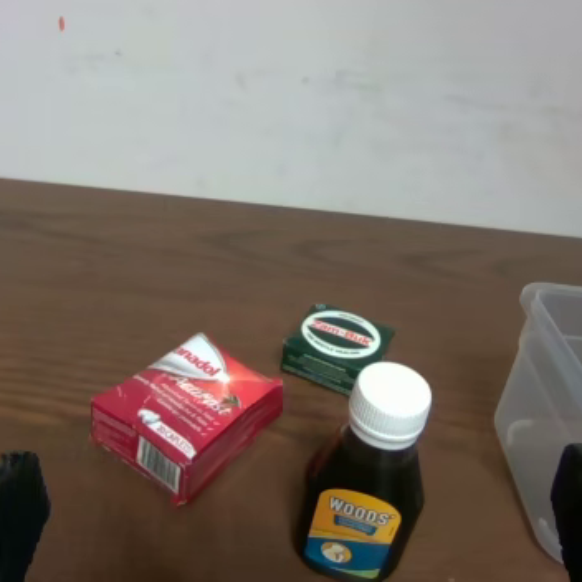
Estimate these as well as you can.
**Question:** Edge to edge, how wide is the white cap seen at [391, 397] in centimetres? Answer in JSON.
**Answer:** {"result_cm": 2.8}

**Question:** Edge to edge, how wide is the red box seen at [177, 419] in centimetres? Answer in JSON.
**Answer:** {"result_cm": 8.2}

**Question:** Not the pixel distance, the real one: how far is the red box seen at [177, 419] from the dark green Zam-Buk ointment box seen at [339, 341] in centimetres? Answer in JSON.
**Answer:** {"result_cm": 13.5}

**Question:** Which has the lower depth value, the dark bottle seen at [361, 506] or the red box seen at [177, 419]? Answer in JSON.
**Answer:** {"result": "dark bottle"}

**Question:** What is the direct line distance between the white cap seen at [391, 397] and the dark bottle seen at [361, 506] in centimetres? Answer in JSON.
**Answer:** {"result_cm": 5.3}

